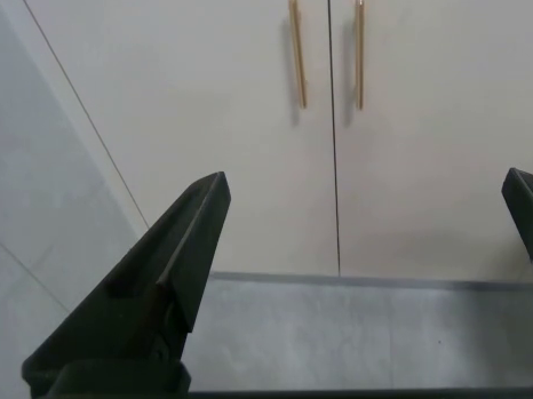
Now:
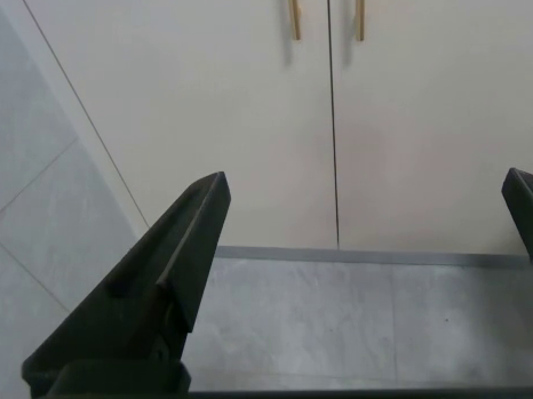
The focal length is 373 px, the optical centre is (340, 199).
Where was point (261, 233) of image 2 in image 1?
[268, 262]
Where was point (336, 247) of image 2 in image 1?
[337, 274]
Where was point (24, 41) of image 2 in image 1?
[60, 101]
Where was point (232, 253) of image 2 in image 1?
[239, 277]
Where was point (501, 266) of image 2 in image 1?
[492, 290]
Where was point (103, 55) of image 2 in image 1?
[130, 113]
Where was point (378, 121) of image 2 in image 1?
[376, 170]
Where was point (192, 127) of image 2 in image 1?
[208, 172]
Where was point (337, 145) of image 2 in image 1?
[339, 189]
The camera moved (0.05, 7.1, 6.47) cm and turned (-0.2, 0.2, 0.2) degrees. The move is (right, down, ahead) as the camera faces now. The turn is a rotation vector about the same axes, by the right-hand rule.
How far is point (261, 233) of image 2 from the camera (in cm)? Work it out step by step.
Match in image 1: (268, 262)
Lens distortion: small
Corrected for the turn = (268, 262) rotated by (0.2, -0.2, -0.2) degrees = (267, 261)
Shift in y = 261 - 233 = 28 px
Pixels from centre = 261 - 199 = 62 px
Depth = (focal length × move down - pixels from centre × move ahead) / shift = (373 × 7.1 - 62 × 6.47) / 28 = (2648.3 - 401.14) / 28 = 2247.16 / 28 = 80.3 cm
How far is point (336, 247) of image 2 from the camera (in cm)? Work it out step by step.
Match in image 1: (337, 274)
Lens distortion: small
Corrected for the turn = (337, 274) rotated by (0.2, -0.2, -0.2) degrees = (336, 273)
Shift in y = 273 - 247 = 26 px
Pixels from centre = 273 - 199 = 74 px
Depth = (focal length × move down - pixels from centre × move ahead) / shift = (373 × 7.1 - 74 × 6.47) / 26 = (2648.3 - 478.78) / 26 = 2169.52 / 26 = 83.4 cm
